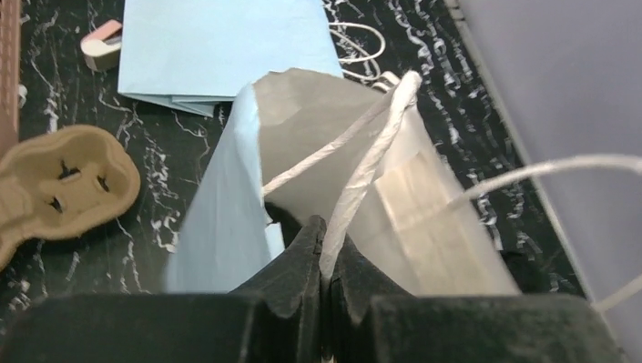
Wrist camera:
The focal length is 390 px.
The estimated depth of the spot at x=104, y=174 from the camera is 0.416 m.
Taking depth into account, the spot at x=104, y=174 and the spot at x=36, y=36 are 0.209 m apart.
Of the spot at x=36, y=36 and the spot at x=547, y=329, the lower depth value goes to the spot at x=547, y=329.
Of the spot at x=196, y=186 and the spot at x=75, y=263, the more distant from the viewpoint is the spot at x=196, y=186.
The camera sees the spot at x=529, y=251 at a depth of 0.549 m.
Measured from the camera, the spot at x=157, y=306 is 0.033 m away.
